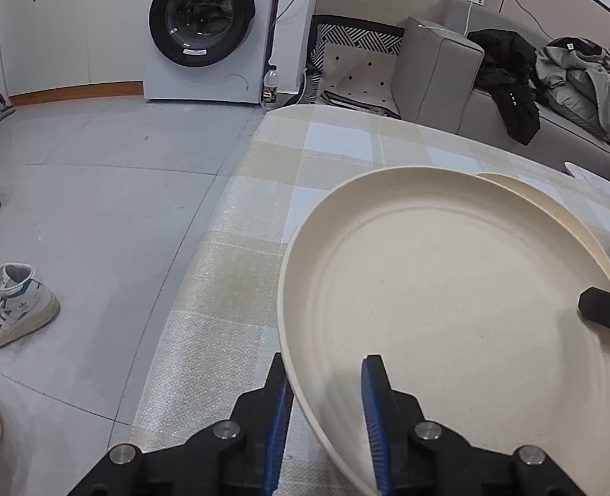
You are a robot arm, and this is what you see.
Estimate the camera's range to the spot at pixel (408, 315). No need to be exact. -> About 0.15 m from the camera.
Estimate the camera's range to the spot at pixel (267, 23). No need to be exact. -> About 1.44 m from the camera.
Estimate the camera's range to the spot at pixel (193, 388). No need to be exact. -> About 0.17 m from the camera.
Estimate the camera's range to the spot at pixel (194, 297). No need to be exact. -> About 0.22 m from the camera.
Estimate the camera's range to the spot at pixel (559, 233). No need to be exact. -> About 0.18 m from the camera.
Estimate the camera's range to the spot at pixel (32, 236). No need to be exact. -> About 0.91 m from the camera.
